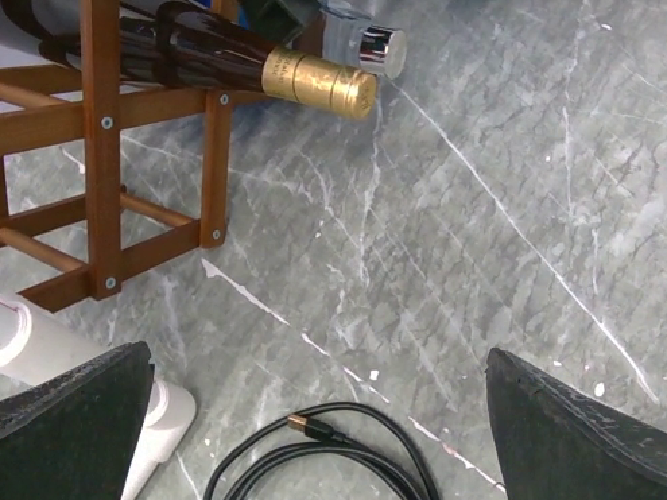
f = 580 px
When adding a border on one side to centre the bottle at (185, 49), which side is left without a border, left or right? Right
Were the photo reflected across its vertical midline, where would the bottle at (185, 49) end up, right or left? Right
